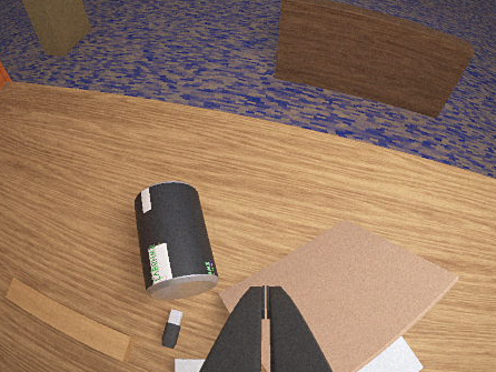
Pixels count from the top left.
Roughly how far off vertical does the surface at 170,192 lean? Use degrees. 73°.
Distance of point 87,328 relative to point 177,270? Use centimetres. 13.9 cm.
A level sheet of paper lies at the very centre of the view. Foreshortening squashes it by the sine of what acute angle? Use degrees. 60°.
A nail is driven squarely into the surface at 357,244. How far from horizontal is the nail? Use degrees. 50°.
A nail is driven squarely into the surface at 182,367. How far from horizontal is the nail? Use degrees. 90°.
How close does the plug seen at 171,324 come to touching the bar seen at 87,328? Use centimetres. 3.1 cm.
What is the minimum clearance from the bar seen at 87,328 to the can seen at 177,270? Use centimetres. 5.1 cm.
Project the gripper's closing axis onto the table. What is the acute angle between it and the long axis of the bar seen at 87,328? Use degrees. 13°.
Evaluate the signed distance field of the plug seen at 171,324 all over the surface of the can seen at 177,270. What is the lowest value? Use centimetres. 1.0 cm.
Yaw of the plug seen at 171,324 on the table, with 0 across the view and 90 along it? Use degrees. 78°.
